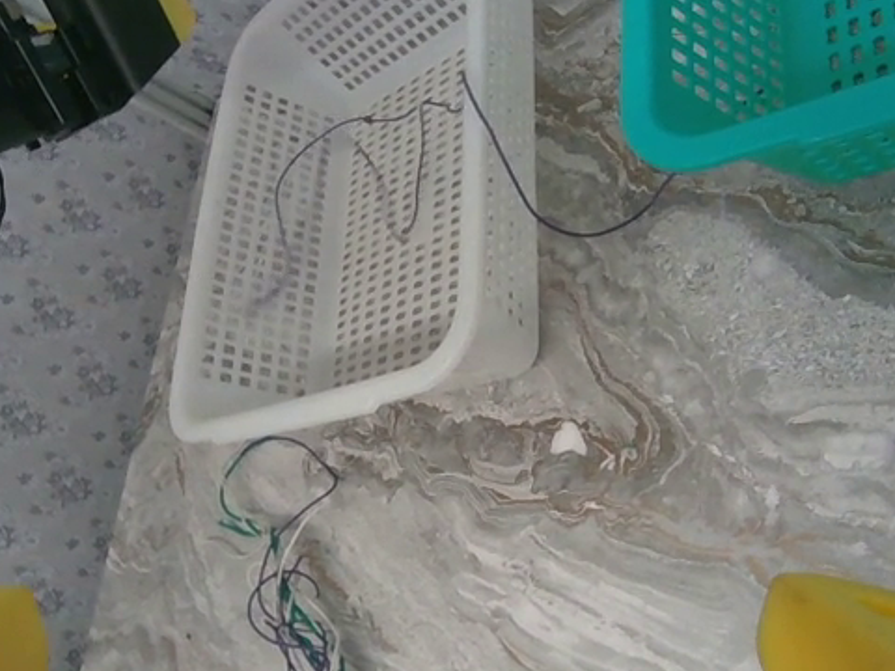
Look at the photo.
lateral and vertical end effector move to the teal basket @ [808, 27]:
right: 19.8cm / up: 6.0cm
forward reach from fingertips to the teal basket:
30.5cm
